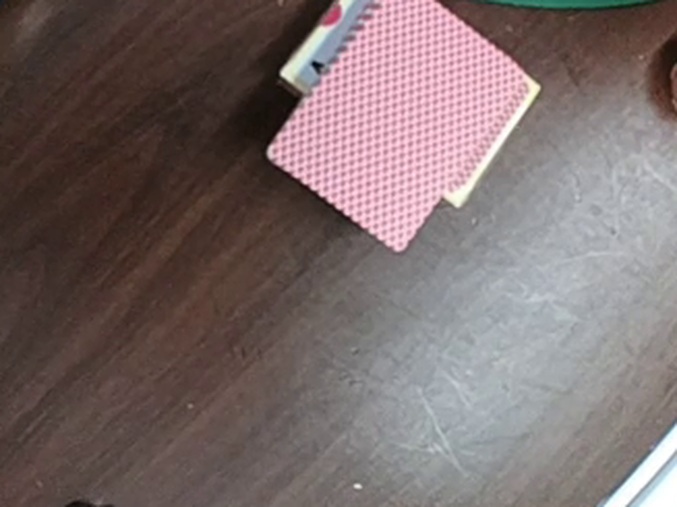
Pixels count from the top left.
[request] Please estimate how far the point at (x=348, y=385) lies from the pink-red-backed playing cards at (x=408, y=114). Give it in inches. Round it. Leave out the unit.
[reply] 5
[request] Tell me the distance between the point at (x=313, y=301) and the point at (x=520, y=197). Give it in inches. Round it. Leave out the unit.
[reply] 4
[request] So how far is the point at (x=317, y=427) from the point at (x=415, y=36) in inches? Round it. Leave out the unit.
[reply] 7
[request] Tell me how far into the scene the pink-red-backed playing cards at (x=408, y=114) sits, measured from the camera. Give it in inches. Round it. Leave out the unit.
[reply] 10
[request] Ranking the point at (x=415, y=36) and the point at (x=520, y=197) by distance from the camera, which comes out farther?
[reply] point at (x=520, y=197)
[request] What is the distance between the camera and the point at (x=628, y=344) in inches? Round it. Leave out the unit.
[reply] 12
[request] Range to the point at (x=313, y=301) in inches? Round it. Leave out the unit.
[reply] 12
